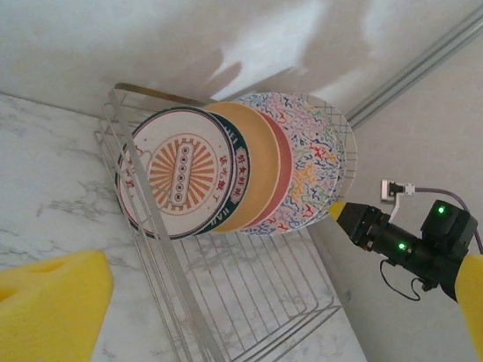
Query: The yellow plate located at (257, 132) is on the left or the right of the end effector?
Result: left
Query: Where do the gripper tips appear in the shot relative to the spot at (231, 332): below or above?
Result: above
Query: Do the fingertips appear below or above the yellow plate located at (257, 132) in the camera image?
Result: below
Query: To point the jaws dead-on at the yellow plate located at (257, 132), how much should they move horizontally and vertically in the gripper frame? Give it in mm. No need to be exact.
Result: 41 mm left / 134 mm down
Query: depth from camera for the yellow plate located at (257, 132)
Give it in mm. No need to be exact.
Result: approx. 499 mm
